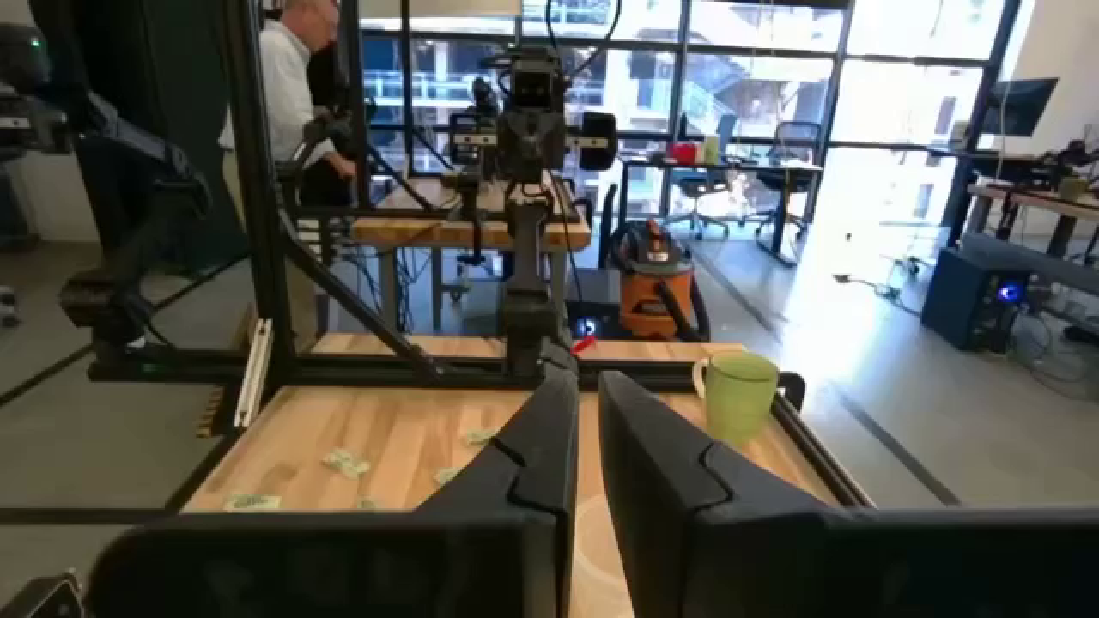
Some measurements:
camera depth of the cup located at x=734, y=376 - 69.0 cm
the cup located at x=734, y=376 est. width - 9.1 cm
